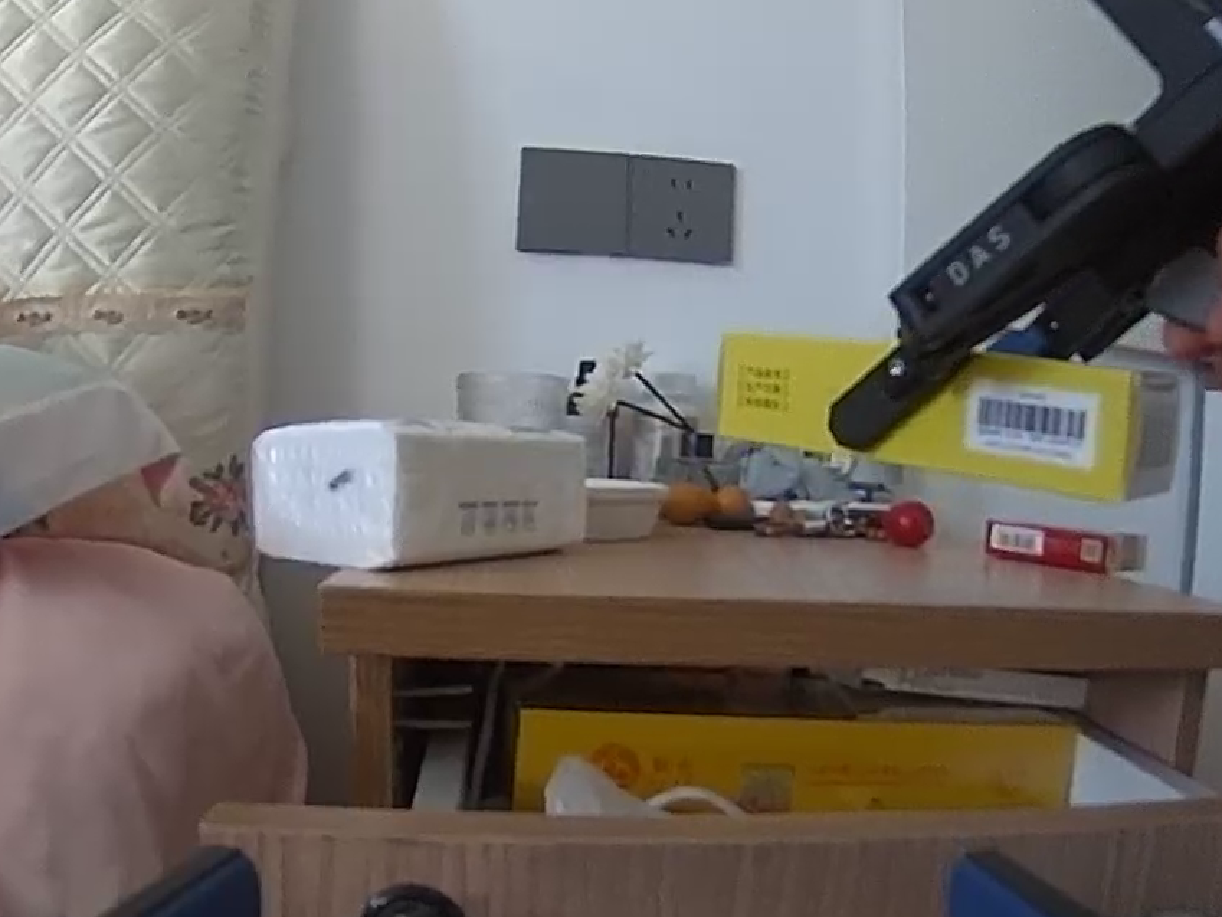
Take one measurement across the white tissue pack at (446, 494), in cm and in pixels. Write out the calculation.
Physical size ≈ 15.6 cm
Edges: (252, 494), (585, 494)
Size in pixels = 585 - 252 = 333 px
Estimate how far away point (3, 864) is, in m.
0.256
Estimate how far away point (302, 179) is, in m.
0.760
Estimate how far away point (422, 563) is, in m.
0.430
